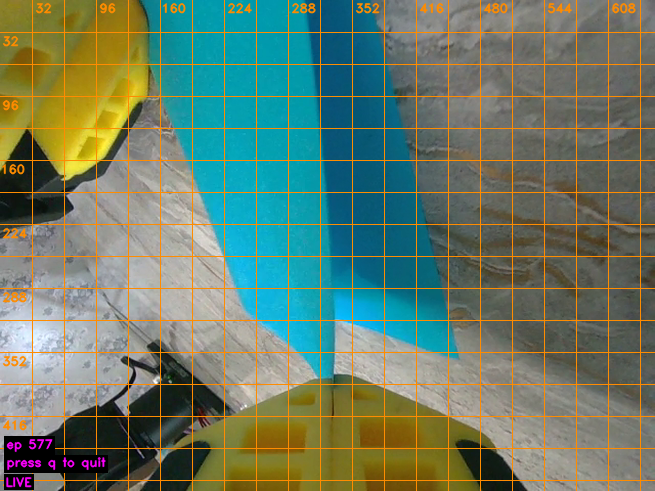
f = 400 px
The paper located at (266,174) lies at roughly 0.111 m from the camera.
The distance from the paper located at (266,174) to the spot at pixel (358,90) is 0.041 m.
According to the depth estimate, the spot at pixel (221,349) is 0.279 m from the camera.
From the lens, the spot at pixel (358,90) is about 0.078 m away.
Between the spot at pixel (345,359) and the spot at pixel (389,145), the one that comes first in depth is the spot at pixel (389,145).
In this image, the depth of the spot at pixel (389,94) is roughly 0.075 m.
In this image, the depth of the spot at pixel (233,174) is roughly 0.125 m.
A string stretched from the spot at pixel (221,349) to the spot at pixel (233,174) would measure 0.186 m.
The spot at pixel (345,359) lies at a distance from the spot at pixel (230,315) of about 0.094 m.
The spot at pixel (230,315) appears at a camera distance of 0.222 m.
